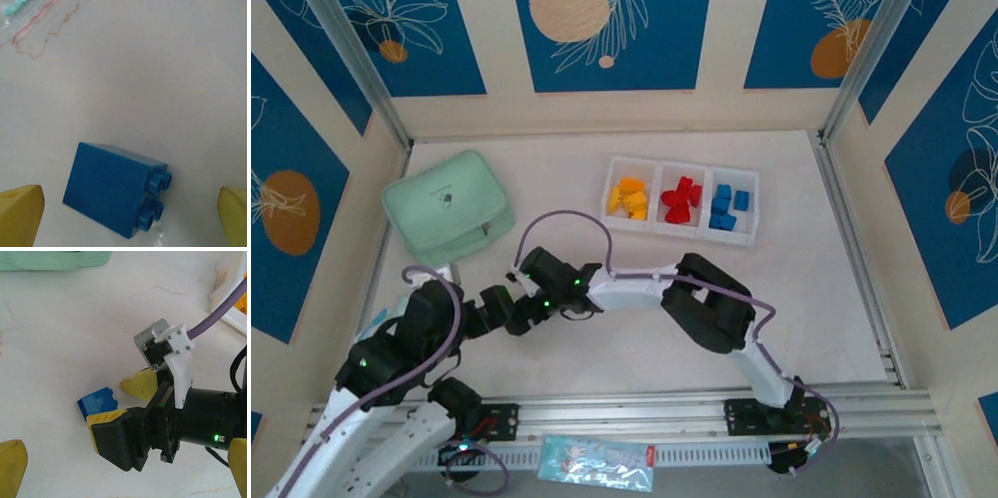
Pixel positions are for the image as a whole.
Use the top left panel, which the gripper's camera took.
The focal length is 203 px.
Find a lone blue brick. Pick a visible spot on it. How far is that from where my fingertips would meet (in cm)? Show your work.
Where the fingertips would meet: pixel (131, 195), depth ≈ 9.4 cm
Lone blue brick: pixel (106, 188), depth ≈ 8.8 cm
Forward = object depth - fingertip depth = 8.8 - 9.4 = -0.6 cm
Right of the fingertips ≈ -1.1 cm
Down from the fingertips ≈ -0.5 cm
Distance = √(forward² + right² + down²) = √((-0.6)² + (-1.1)² + (-0.5)²) = 1.3 cm
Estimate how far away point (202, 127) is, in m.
0.105
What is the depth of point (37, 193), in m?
0.090
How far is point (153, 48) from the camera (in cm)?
12.4
